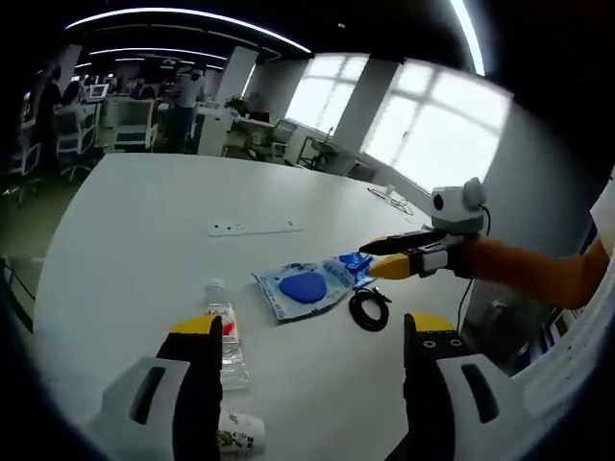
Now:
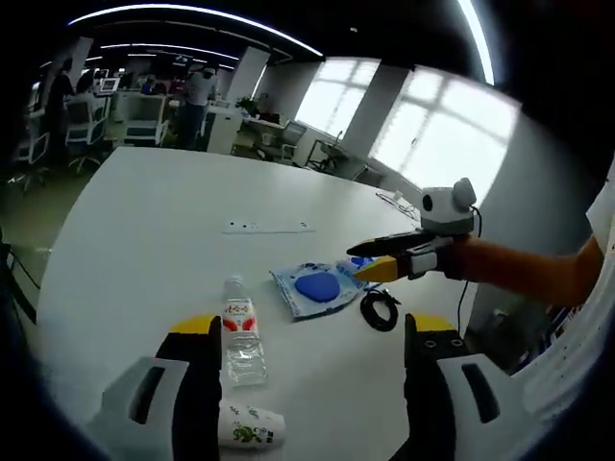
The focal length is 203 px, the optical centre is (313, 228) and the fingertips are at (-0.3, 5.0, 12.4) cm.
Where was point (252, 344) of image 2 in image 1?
[231, 349]
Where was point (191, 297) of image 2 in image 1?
[175, 302]
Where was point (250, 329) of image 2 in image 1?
[229, 334]
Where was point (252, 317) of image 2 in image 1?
[232, 322]
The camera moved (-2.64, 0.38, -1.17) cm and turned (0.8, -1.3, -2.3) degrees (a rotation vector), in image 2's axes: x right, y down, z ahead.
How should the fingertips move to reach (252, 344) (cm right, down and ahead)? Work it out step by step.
In image 1: (231, 349)
Lens distortion: too large to triangulate
Estimated depth ≈ 21.6 cm
Right of the camera ≈ -7.7 cm
Down from the camera ≈ 14.6 cm
From the fingertips = (right, down, depth) - fingertips = (-7.7, 14.6, 21.6) - (-0.3, 5.0, 12.4) = (-7.4, 9.6, 9.2) cm
Would closing now pinch that exact spot? no
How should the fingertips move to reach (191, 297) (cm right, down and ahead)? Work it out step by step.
In image 1: (175, 302)
Lens distortion: too large to triangulate
Estimated depth ≈ 27.8 cm
Right of the camera ≈ -20.2 cm
Down from the camera ≈ 11.5 cm
From the fingertips = (right, down, depth) - fingertips = (-20.2, 11.5, 27.8) - (-0.3, 5.0, 12.4) = (-19.9, 6.5, 15.4) cm
Would closing now pinch that exact spot? no
